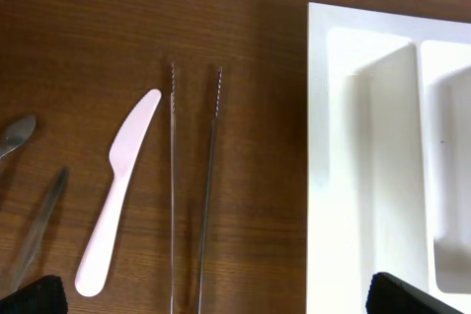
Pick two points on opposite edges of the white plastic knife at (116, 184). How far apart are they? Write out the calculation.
Physical span ≈ 16.4 cm
Endpoints: (83, 295), (143, 97)
Span in pixels = √((143 − 83)² + (295 − 97)²) = 207 px
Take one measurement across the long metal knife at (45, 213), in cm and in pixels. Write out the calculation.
Physical span ≈ 9.8 cm
Endpoints: (11, 290), (66, 169)
Span in pixels = √((66 − 11)² + (290 − 169)²) = 133 px
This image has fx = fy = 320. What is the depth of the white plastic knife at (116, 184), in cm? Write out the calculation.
Depth = focal length × physical span / span in pixels = 320 × 16.4 / 207 = 25.4 cm
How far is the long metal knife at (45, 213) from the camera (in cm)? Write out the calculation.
Depth = focal length × physical span / span in pixels = 320 × 9.8 / 133 = 23.6 cm
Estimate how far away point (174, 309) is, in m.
0.246
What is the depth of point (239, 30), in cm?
29.6
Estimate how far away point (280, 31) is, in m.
0.300
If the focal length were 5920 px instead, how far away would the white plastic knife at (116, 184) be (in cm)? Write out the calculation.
Depth = focal length × physical span / span in pixels = 5920 × 16.4 / 207 = 469.0 cm
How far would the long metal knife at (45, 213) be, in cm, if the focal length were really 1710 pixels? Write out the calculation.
Depth = focal length × physical span / span in pixels = 1710 × 9.8 / 133 = 126.0 cm
